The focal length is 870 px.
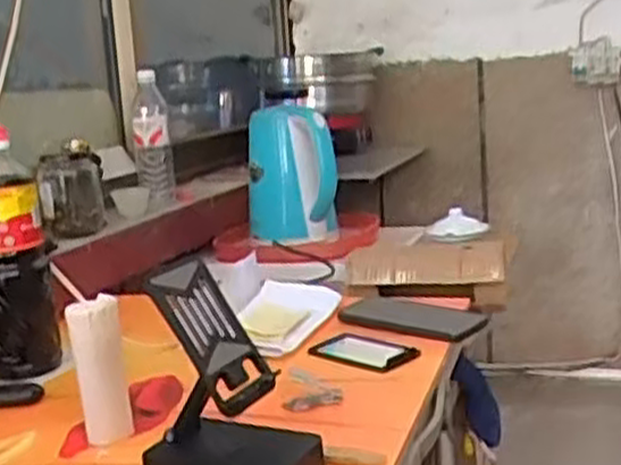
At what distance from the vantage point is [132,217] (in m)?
1.42

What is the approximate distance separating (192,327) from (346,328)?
1.297 feet

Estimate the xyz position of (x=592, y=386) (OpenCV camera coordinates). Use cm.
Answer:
(66.0, 36.1, 203.2)

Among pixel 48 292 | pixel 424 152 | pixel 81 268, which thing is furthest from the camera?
pixel 424 152

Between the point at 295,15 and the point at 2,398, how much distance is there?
75.30 inches

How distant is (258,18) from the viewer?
6.776 ft

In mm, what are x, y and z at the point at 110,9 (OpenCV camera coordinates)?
(-354, -396, 1555)

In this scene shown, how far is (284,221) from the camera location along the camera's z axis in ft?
5.27

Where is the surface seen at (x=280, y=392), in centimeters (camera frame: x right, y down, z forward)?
(-2.8, 15.2, 82.9)

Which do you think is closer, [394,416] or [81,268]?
[394,416]

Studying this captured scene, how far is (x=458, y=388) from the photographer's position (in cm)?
148.3

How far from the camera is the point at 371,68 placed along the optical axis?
192.9 cm

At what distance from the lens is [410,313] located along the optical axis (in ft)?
3.39

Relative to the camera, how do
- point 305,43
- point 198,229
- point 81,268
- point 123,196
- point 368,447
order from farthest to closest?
point 305,43
point 198,229
point 123,196
point 81,268
point 368,447

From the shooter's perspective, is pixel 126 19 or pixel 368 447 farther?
pixel 126 19

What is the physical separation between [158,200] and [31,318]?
64.8 centimetres

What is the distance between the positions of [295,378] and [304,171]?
70.3 cm

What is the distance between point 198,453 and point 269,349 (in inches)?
11.62

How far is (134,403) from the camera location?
859 millimetres

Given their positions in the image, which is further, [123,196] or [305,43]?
[305,43]

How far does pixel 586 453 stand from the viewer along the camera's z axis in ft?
5.57

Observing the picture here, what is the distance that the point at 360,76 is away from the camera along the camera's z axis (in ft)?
6.46

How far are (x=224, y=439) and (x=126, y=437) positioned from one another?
0.15m
